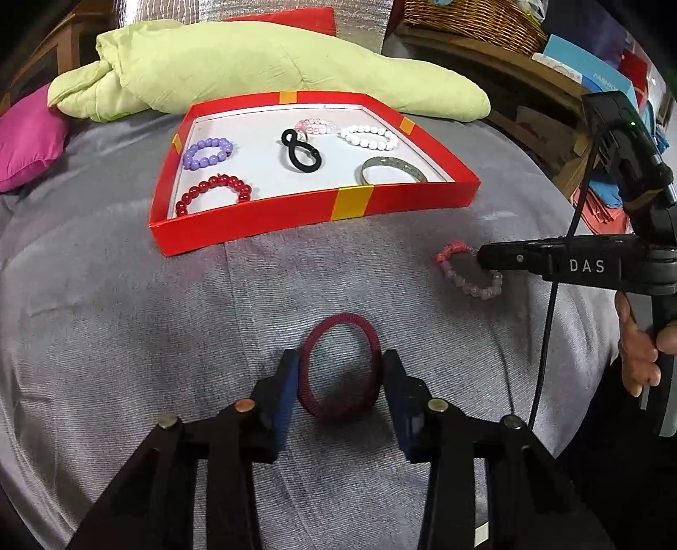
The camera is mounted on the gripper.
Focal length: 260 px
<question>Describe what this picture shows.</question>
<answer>A gripper's jaws are at a dark red band above a grey cloth, with a red-rimmed tray of bracelets behind it and a second hand-held gripper at the right near a pink and white beaded bracelet.</answer>
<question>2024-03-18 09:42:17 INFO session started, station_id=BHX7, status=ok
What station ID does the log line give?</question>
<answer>BHX7</answer>
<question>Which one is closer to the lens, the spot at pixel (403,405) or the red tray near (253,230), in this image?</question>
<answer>the spot at pixel (403,405)</answer>
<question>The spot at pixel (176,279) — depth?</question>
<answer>about 13.9 cm</answer>
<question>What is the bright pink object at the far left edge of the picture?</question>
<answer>A pink cushion</answer>
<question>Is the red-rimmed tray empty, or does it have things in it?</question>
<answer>It has several bracelets and bands in it.</answer>
